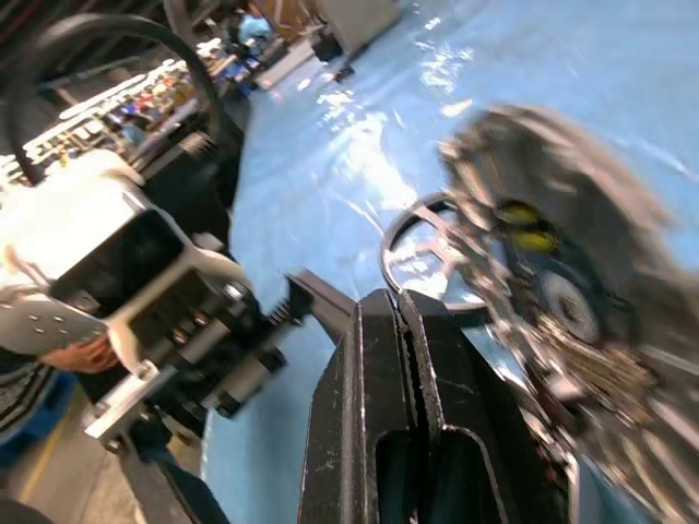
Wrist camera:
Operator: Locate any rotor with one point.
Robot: (426, 246)
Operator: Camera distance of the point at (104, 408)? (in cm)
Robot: I'd estimate 14.4 cm.
